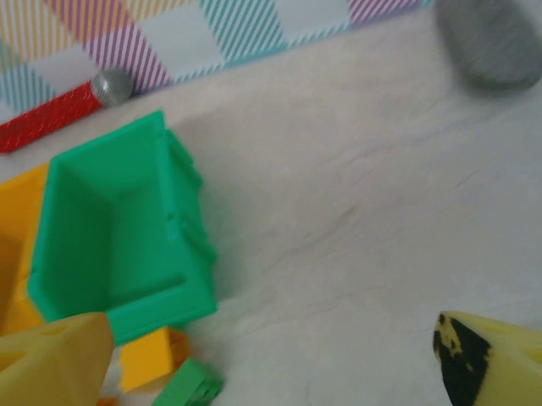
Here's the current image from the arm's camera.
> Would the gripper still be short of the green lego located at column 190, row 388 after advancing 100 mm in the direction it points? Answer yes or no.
no
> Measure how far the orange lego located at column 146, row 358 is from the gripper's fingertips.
roughly 183 mm
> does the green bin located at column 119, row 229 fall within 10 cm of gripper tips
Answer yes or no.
no
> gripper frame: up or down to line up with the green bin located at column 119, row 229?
down
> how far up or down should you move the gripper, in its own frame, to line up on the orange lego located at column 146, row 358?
down 130 mm
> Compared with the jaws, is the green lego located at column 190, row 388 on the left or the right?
left
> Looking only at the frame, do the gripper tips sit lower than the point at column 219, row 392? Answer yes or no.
no
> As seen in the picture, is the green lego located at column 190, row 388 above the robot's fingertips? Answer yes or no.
no
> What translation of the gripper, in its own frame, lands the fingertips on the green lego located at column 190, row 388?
left 52 mm / down 134 mm / forward 74 mm
